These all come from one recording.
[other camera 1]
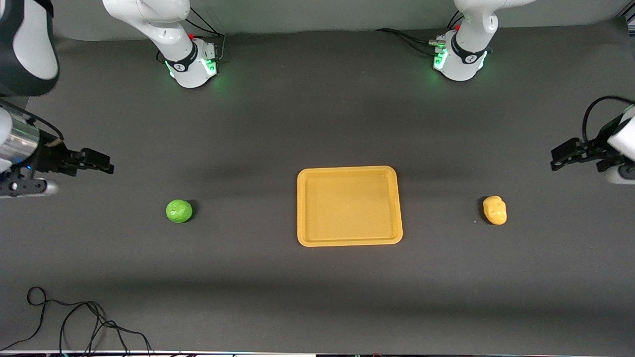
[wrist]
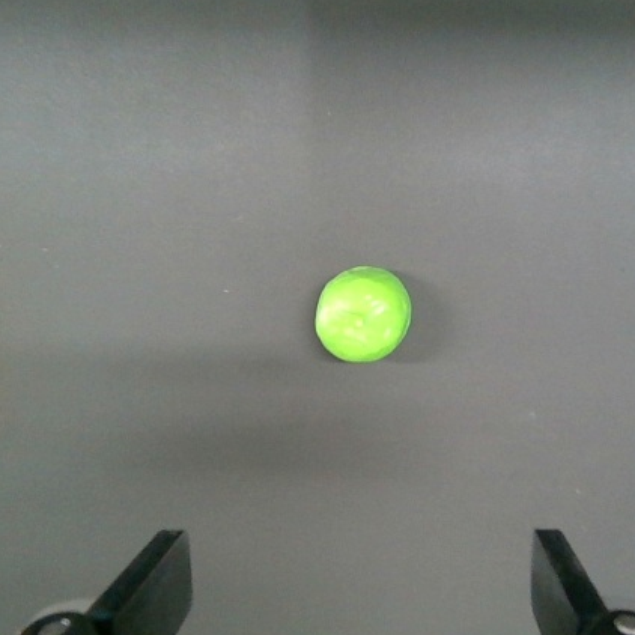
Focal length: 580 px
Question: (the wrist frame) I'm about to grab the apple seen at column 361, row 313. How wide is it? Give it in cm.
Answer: About 7.7 centimeters, judging by the image.

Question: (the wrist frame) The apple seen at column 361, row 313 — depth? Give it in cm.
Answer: About 43.8 centimeters from the camera.

